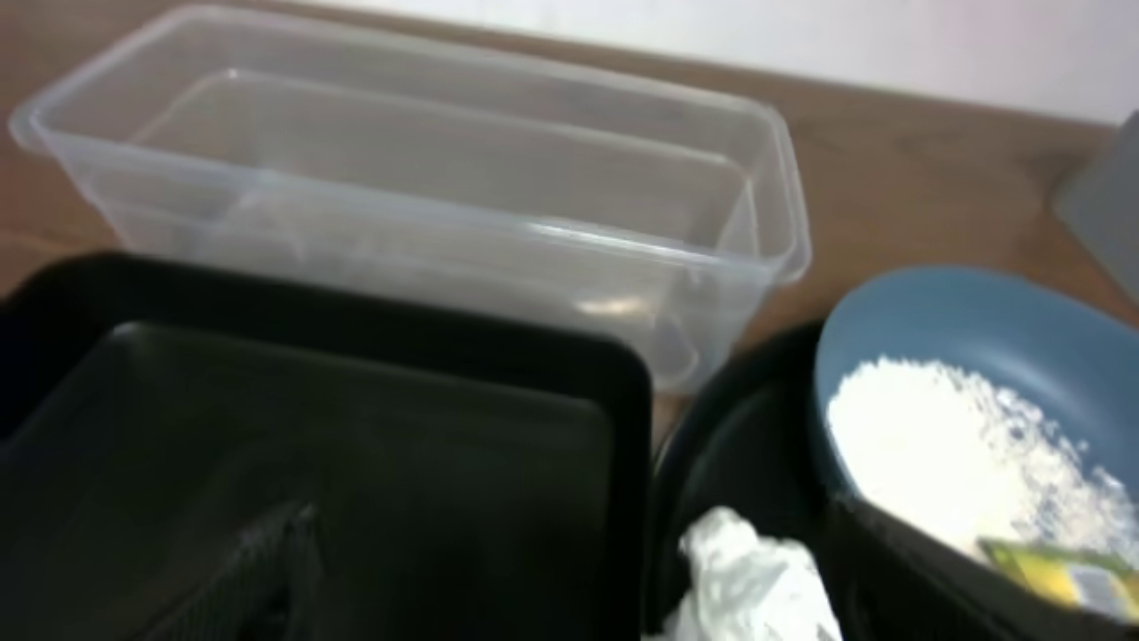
In the real scene, the tub located at (445, 161) and the tissue located at (748, 579) are separated by 27.9 cm, point to point.
Between the black tray and the tub, the one that comes first in depth is the black tray.
End to end, the tub spans about 31.8 cm.
A string stretched from the black tray located at (321, 444) to the plate located at (963, 330) would measure 33.1 cm.
Of the tissue and the plate, the one nearer the lens is the tissue.
